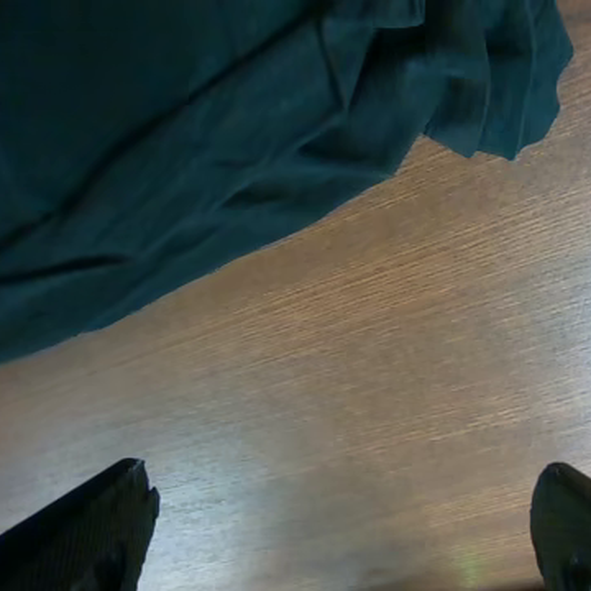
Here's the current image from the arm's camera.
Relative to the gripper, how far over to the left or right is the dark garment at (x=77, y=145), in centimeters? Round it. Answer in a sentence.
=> The left/right gap between the gripper fingers and the dark garment at (x=77, y=145) measures 15 cm to the left.
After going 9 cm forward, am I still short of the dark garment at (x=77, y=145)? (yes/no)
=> Yes
